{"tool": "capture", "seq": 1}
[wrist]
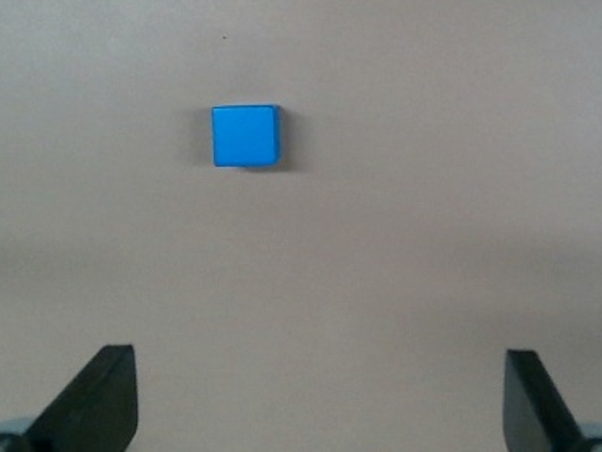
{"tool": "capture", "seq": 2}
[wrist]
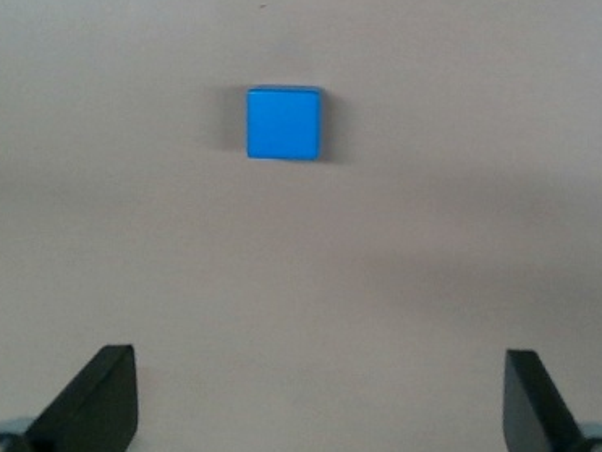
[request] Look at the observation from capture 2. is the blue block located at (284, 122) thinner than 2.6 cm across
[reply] no
